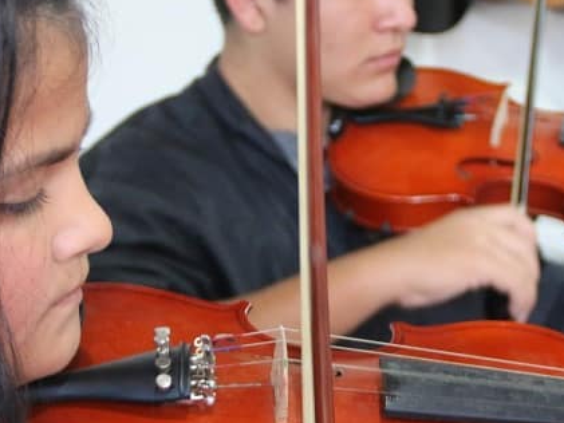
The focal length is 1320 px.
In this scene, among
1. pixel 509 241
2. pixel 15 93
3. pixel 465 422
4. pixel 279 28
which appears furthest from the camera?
pixel 279 28

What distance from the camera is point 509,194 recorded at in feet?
4.48

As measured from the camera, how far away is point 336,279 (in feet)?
3.72

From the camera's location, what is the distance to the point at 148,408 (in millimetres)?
849

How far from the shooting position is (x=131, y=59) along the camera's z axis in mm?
1958

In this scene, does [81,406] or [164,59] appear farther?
[164,59]

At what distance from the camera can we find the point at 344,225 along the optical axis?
4.60 ft

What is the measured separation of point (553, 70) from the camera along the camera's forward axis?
2.75 m

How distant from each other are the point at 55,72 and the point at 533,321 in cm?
80

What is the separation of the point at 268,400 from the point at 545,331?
220mm

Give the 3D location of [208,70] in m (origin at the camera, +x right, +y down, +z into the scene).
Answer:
(-0.08, -0.15, 1.37)

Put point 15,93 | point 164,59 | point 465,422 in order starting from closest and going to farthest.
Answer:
point 15,93 < point 465,422 < point 164,59

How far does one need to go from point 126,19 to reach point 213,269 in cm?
77

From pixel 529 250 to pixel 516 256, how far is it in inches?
0.7

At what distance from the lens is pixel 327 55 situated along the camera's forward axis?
1341 mm

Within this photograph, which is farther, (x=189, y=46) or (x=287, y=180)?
(x=189, y=46)

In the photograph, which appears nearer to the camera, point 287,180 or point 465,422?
point 465,422

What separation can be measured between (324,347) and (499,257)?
477mm

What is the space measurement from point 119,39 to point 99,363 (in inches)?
43.7

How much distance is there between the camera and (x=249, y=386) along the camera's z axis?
34.7 inches

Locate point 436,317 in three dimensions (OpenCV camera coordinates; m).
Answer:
(0.16, 0.11, 1.33)

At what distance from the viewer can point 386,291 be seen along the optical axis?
44.0 inches

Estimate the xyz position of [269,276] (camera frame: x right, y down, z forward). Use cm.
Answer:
(-1, 6, 128)
